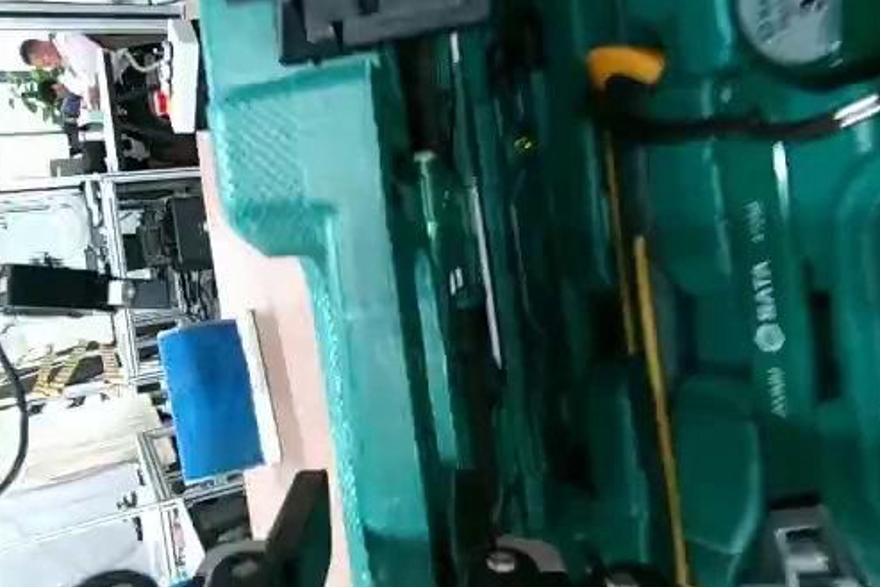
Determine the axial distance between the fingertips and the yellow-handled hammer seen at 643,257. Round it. 13 centimeters or so.
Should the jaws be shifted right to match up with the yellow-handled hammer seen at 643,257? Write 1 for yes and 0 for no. 1
